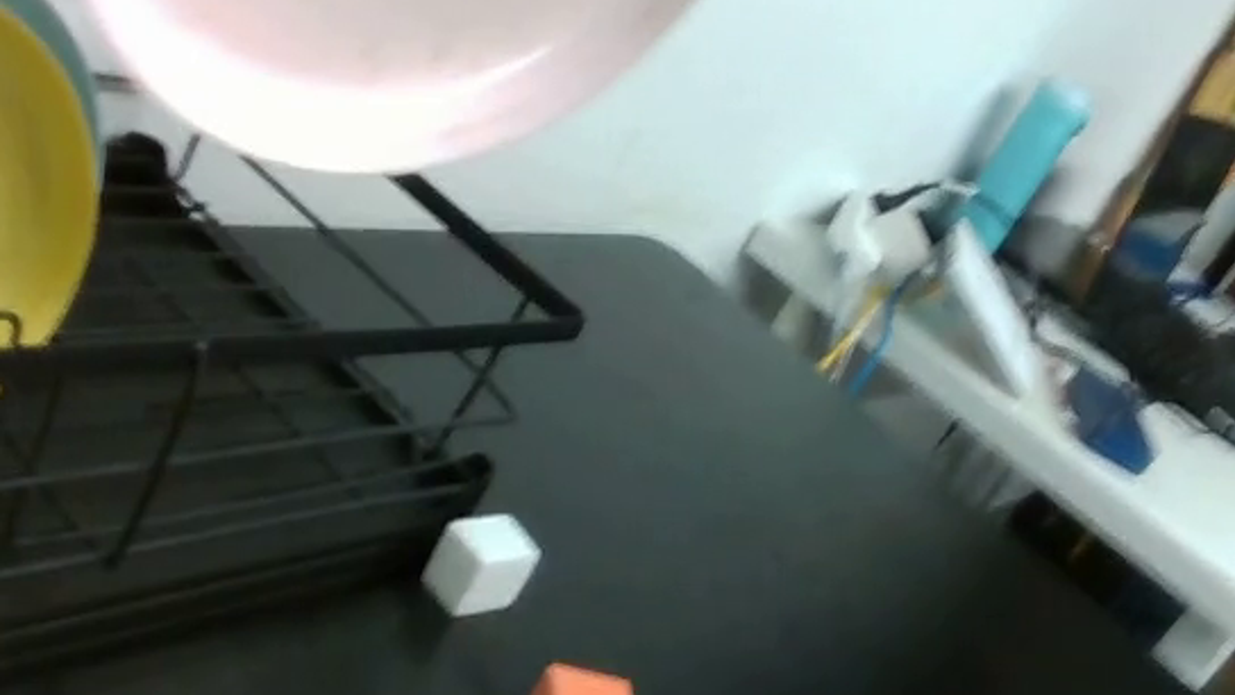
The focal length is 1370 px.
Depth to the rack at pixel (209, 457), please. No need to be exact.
approximately 56 cm

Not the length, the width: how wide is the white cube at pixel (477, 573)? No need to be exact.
approximately 4 cm

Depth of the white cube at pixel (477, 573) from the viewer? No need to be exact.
approximately 60 cm

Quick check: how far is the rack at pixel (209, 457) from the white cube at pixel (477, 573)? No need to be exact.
approximately 12 cm

